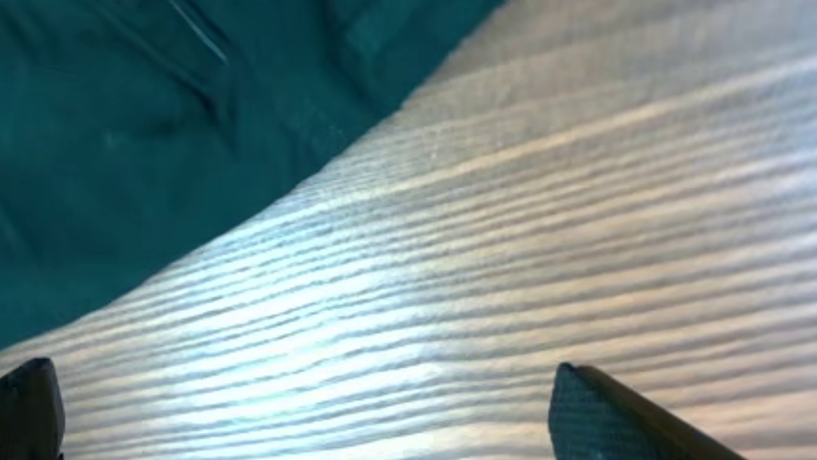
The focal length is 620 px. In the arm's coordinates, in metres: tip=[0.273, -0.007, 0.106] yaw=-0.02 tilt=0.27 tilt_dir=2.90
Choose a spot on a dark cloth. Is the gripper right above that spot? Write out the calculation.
Dark cloth: pixel (71, 23)
Going straight down, the gripper lands at: (419, 143)
Error right in the picture ≈ -0.116 m
Error up in the picture ≈ 0.036 m
Picture right, in the arm's axes = (cos(yaw), sin(yaw)) = (cos(-0.02), sin(-0.02)) = (1.000, -0.020)
Picture up, in the arm's axes = (-sin(yaw), cos(yaw)) = (0.020, 1.000)
Move = error right × picture right + error up × picture up = -0.116 × (1.000, -0.020) + 0.036 × (0.020, 1.000) = (-0.115, 0.038) m
Goal = tip + move = (0.273, -0.007) + (-0.115, 0.038) = (0.158, 0.031) m
Length of the move = √((-0.115)² + 0.038²) = 0.121 m
Lined up (within 0.02 m)? 0.121 ≥ 0.02, so no
